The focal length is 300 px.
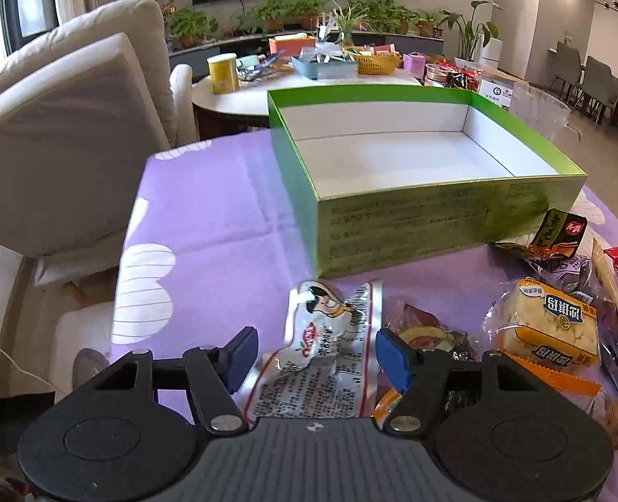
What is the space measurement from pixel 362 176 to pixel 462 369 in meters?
0.235

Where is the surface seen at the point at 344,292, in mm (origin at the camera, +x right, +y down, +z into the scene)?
(23, 27, 200)

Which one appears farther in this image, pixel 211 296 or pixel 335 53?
pixel 335 53

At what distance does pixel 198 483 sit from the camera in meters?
0.039

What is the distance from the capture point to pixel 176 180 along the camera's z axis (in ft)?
0.974

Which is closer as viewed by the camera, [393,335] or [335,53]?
[393,335]

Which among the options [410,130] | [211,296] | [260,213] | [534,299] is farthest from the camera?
[410,130]

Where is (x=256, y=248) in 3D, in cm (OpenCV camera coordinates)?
(-3.9, -0.2, 22.8)

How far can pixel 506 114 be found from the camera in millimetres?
287

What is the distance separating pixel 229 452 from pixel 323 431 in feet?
0.066

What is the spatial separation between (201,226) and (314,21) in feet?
8.022

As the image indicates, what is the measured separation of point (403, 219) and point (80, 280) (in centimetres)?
107.1

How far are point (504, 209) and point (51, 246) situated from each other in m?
0.937

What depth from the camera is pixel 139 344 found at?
6.71 inches

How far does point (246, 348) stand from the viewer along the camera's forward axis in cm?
11.5

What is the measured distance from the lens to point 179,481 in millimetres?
39

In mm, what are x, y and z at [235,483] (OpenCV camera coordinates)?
(-13, 40, 40)

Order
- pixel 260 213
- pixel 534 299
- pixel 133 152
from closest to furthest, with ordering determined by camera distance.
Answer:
pixel 534 299, pixel 260 213, pixel 133 152

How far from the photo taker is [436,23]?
2.089 m

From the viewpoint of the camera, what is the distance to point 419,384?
7.4 centimetres

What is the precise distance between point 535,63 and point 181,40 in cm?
425.3

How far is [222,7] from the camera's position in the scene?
5.543 feet
